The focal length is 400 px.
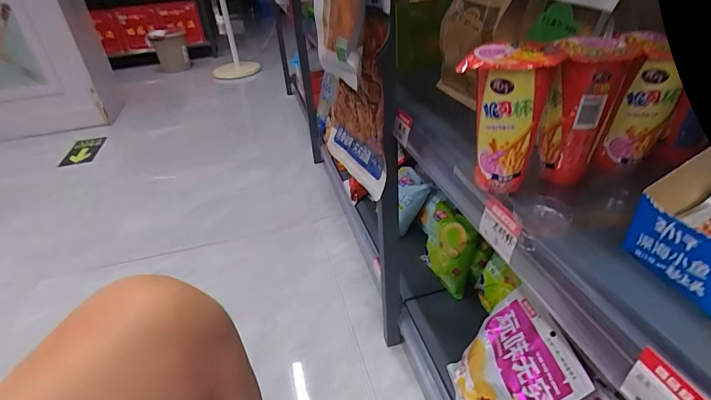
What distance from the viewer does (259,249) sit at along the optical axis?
1.182m

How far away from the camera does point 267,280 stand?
1.087 meters

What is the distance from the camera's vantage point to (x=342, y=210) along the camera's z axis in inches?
51.03

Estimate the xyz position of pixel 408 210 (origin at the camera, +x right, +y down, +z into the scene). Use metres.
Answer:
(0.127, 0.026, 0.942)

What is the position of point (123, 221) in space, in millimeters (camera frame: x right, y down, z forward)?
(-908, 83, 1556)

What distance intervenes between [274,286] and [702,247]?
0.949 metres

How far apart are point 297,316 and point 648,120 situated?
78.3 centimetres

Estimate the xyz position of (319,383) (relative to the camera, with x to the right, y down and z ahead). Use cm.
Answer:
(-7.0, 36.2, 78.3)

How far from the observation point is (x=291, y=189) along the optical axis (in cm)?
150.9

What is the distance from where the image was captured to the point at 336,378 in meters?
0.794

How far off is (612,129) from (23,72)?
2208 millimetres

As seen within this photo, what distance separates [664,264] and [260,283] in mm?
956

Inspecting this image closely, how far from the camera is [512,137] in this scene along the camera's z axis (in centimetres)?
31.4

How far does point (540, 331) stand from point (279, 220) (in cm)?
96.1

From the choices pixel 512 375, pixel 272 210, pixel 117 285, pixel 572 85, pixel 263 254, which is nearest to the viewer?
pixel 572 85

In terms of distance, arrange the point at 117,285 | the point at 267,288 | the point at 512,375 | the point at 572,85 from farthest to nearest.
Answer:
the point at 267,288, the point at 512,375, the point at 117,285, the point at 572,85

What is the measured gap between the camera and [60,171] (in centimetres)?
159.5

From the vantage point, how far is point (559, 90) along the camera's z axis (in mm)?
317

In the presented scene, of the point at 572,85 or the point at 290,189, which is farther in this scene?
the point at 290,189

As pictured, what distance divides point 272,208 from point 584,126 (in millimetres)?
1233

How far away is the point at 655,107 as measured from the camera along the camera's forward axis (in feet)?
1.050

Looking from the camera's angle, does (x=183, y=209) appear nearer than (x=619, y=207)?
No

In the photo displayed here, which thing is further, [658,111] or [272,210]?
[272,210]
